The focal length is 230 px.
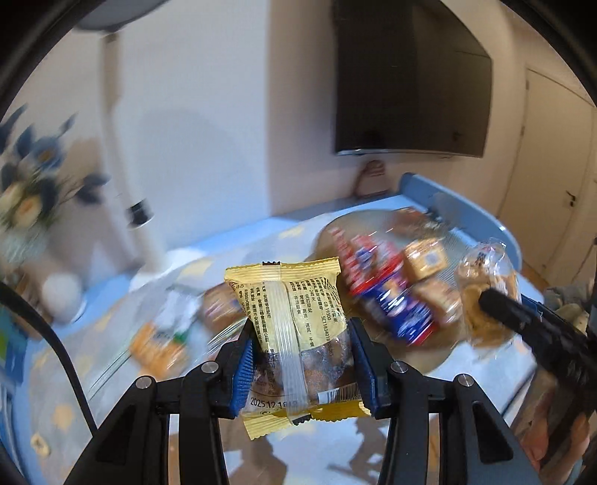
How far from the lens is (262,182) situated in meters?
0.45

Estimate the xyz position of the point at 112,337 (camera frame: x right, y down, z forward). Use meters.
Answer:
(-0.277, 0.110, 0.245)

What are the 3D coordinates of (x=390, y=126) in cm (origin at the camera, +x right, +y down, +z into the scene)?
(19.2, -28.6, 39.2)

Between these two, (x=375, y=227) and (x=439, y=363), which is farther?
(x=375, y=227)

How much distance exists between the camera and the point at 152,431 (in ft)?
0.15

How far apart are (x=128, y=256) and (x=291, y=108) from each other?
432 mm

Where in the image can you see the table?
(93,370)

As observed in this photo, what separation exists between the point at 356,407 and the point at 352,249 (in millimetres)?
238

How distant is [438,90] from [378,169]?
0.976 feet

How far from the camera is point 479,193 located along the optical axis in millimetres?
1128

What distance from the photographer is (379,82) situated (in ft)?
1.03

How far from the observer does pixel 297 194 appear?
0.51 metres

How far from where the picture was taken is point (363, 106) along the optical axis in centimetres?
33.7

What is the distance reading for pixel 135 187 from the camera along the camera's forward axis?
262 mm

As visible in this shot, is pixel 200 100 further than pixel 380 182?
No

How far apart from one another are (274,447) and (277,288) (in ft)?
0.61

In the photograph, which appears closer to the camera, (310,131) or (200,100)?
(200,100)

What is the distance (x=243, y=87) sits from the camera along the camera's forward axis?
303 mm
